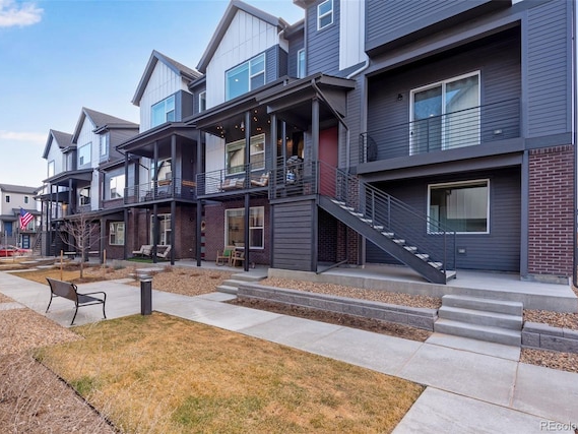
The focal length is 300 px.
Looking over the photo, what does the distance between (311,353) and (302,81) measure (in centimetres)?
803

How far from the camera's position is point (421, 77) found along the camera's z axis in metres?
10.4

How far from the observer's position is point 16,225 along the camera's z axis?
135ft

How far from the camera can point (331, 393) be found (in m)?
3.63

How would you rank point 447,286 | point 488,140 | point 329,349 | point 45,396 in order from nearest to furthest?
point 45,396
point 329,349
point 447,286
point 488,140

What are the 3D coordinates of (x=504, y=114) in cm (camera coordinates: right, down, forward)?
(627, -299, 892)

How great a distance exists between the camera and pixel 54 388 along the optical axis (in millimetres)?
3490

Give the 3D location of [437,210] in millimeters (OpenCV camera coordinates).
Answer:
(4977, -204, 10223)

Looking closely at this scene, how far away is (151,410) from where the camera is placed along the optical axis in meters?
3.19

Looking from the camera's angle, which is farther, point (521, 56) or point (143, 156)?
point (143, 156)

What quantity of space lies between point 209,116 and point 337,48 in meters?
6.17

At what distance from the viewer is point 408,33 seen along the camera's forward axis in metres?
9.25

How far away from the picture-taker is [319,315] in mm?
7200

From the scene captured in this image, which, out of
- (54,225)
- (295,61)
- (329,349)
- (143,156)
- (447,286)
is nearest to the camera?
(329,349)

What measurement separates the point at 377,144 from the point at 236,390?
964cm

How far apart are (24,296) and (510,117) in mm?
15680

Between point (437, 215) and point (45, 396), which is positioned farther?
point (437, 215)

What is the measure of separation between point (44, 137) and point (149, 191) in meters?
24.4

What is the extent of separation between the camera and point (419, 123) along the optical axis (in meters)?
10.3

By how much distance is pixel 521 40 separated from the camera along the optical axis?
26.5 feet

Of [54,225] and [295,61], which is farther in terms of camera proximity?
[54,225]

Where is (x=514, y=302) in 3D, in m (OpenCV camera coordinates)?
(4.48, 1.70, 6.09)

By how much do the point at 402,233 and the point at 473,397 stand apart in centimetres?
736
